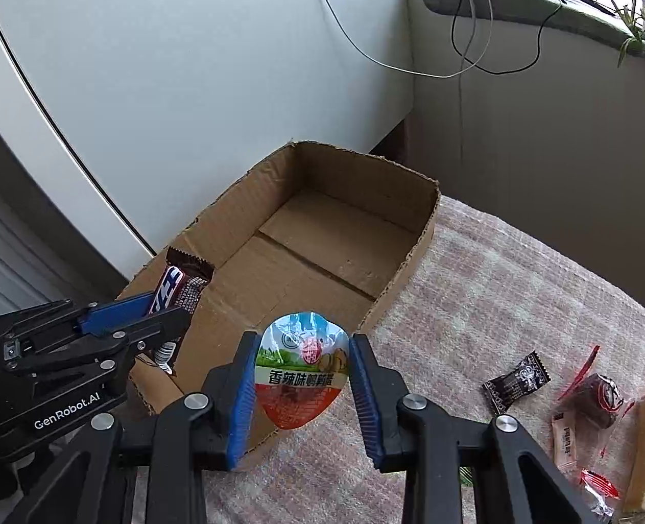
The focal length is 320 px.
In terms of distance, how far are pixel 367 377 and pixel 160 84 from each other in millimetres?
289

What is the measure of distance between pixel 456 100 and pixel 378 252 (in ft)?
1.558

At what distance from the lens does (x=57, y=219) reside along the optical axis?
0.957ft

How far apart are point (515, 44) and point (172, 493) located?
2.148 feet

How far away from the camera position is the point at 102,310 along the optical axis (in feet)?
0.509

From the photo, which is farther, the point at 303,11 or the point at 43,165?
the point at 303,11

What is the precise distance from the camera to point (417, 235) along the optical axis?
0.914 feet

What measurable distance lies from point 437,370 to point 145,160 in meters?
0.310

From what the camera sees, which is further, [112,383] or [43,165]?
[43,165]

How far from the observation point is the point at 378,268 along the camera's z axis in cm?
26.5

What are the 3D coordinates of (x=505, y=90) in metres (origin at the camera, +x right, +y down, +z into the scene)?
(0.352, -0.319, 0.456)

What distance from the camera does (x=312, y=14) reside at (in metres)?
0.315

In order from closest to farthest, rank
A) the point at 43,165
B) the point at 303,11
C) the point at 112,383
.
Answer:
1. the point at 112,383
2. the point at 43,165
3. the point at 303,11

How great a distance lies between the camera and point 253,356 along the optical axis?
102 millimetres

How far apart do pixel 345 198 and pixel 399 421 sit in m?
0.264

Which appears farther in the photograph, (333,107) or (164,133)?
(333,107)

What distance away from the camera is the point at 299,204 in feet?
1.078

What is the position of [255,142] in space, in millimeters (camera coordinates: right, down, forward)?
(-79, -144, 355)

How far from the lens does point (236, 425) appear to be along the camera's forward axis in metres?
0.070

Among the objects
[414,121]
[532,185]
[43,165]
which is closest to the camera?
[43,165]

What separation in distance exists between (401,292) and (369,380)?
177mm

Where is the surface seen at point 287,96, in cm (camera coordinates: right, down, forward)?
(-4.1, -20.9, 35.8)

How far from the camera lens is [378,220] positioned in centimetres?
29.7
